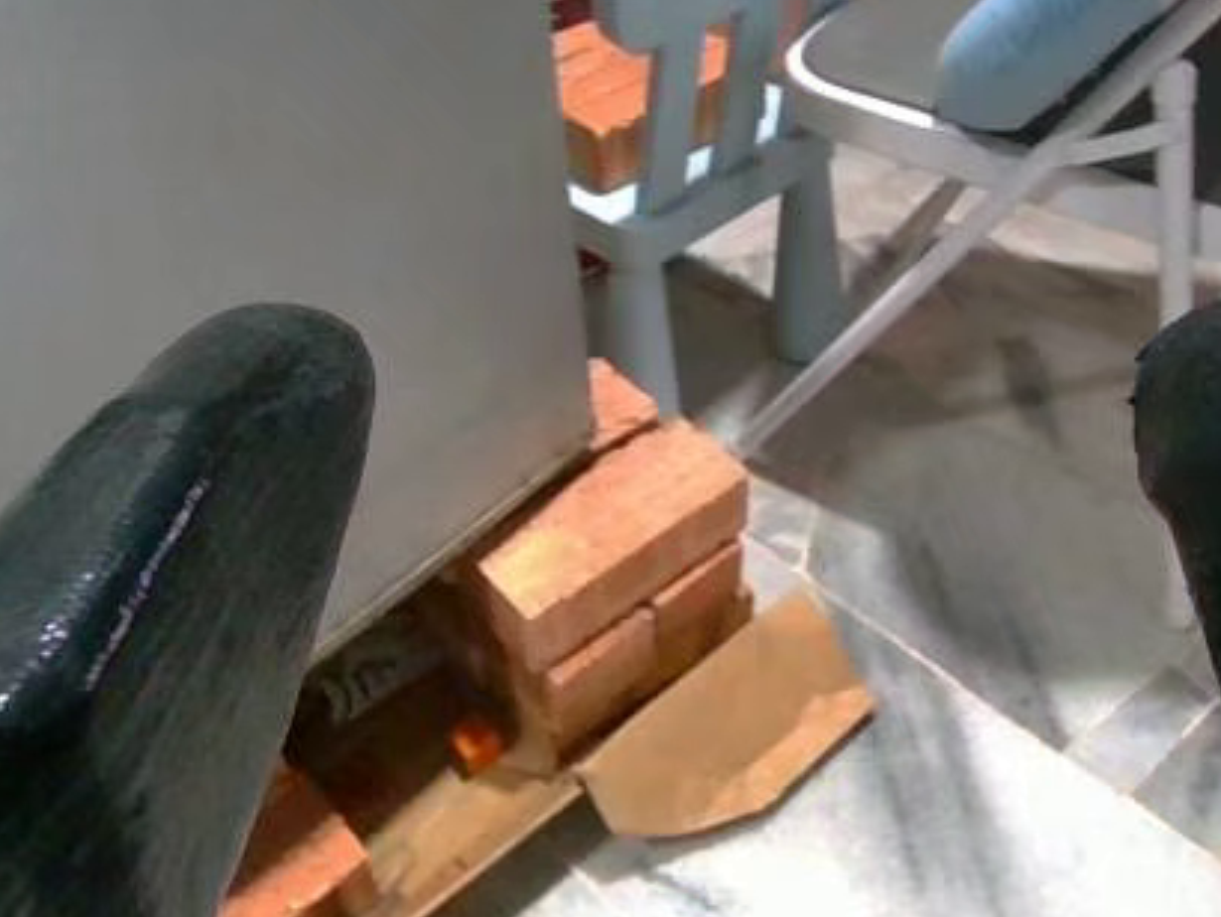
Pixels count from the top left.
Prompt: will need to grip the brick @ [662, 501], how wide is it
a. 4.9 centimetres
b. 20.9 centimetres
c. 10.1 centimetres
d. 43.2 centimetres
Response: c

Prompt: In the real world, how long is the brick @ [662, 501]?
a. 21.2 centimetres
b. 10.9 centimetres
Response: a

